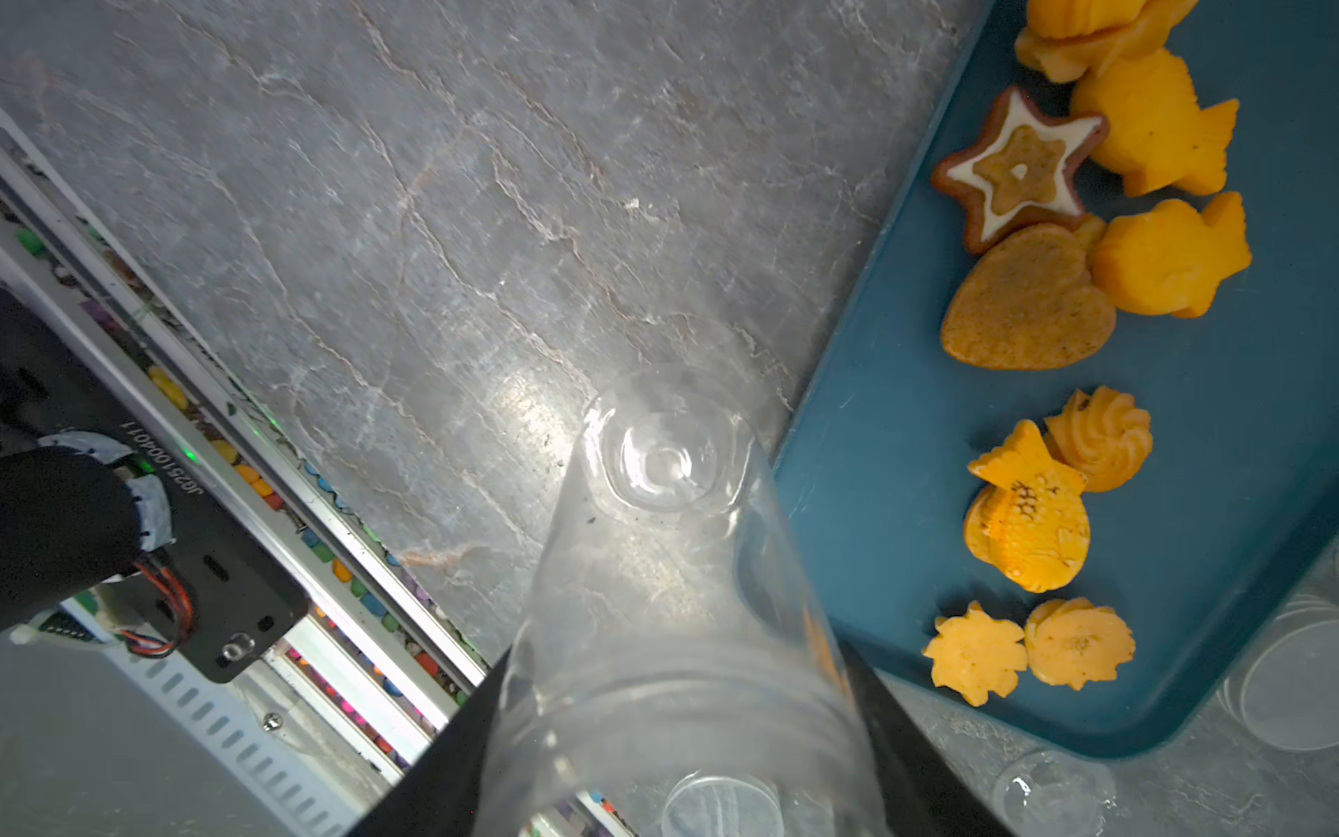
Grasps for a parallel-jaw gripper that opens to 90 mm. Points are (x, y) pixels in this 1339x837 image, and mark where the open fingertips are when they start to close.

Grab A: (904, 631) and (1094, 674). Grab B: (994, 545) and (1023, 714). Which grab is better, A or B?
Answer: A

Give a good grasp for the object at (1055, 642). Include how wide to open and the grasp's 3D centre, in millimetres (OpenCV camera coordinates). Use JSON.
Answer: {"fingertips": [[1006, 583], [1024, 685]], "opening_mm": 53, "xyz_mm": [159, 99, 217]}

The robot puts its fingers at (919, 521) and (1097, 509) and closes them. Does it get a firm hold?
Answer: Yes

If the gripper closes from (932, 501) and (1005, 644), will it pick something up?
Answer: No

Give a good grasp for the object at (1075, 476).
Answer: [[980, 573], [1036, 400]]

